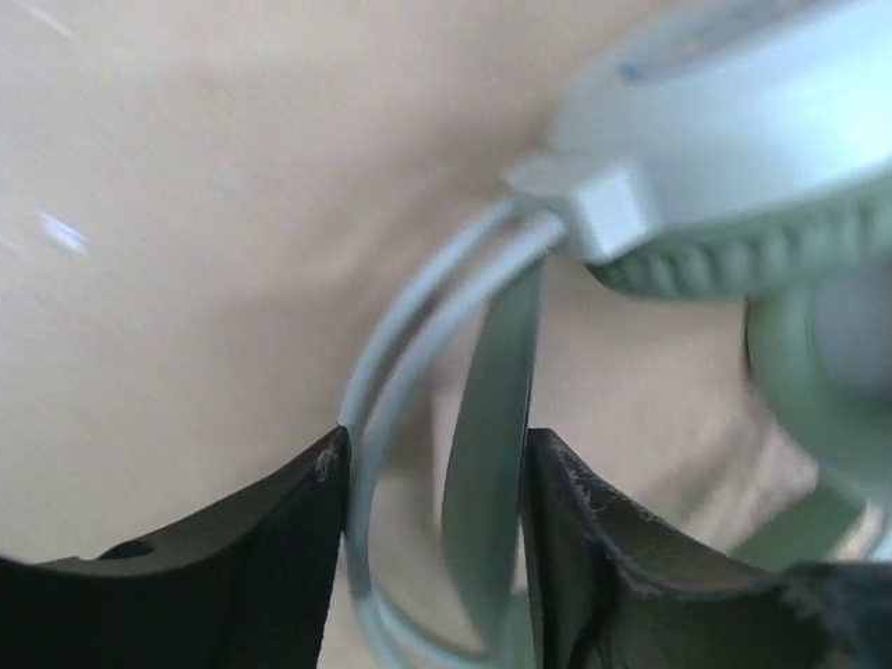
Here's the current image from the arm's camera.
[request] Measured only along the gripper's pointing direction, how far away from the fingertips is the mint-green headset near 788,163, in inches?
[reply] 0.5 in.
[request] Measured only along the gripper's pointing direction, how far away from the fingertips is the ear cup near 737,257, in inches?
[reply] 0.3 in.
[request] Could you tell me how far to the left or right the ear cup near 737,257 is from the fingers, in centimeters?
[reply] Right by 5.8 cm.
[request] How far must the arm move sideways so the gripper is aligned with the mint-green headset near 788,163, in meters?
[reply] Right by 0.063 m.
